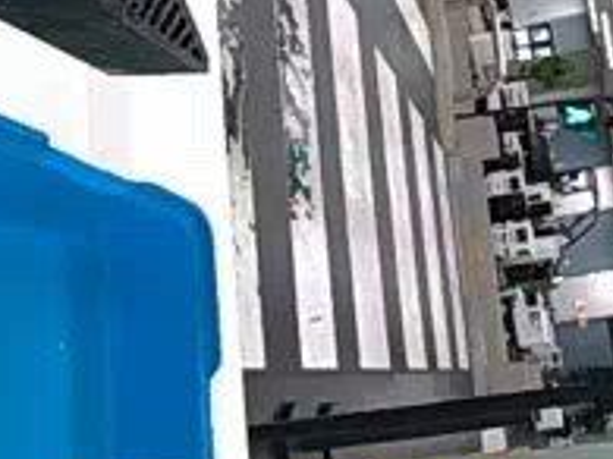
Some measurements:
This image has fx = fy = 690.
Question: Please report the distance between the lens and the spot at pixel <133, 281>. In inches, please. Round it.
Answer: 21 in

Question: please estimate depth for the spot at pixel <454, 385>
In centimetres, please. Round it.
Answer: 561 cm

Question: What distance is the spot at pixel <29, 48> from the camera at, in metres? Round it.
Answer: 0.52 m

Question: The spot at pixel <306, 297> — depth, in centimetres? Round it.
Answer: 293 cm

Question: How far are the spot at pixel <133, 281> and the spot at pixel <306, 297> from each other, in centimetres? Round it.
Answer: 242 cm

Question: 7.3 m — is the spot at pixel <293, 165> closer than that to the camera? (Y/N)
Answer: Y

